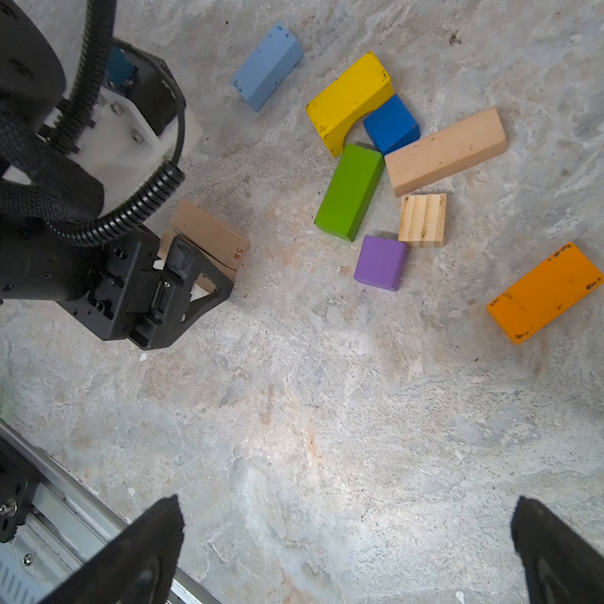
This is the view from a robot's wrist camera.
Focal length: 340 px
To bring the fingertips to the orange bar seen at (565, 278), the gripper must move 13.0 centimetres to the right, 2.3 centimetres up and 12.3 centimetres forward.
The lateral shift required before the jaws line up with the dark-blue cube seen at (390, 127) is 3.5 centimetres to the right.
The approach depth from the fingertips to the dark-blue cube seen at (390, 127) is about 20.9 centimetres.
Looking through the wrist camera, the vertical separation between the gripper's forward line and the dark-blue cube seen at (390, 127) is 9.8 centimetres up.
